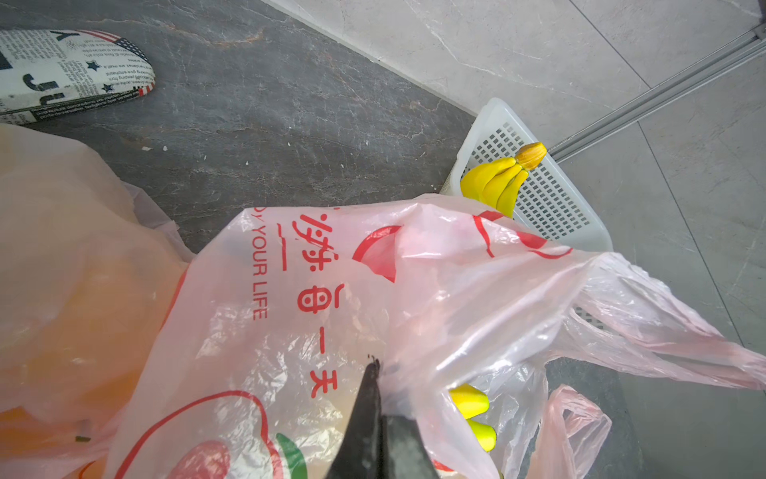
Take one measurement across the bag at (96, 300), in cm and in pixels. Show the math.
True size ≈ 16.0 cm
Edge pixels: (96, 153), (96, 458)
Apparent size = 458 - 153 = 305 px
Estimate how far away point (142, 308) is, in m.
0.142
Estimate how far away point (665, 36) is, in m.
0.520
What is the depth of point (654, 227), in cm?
61.6
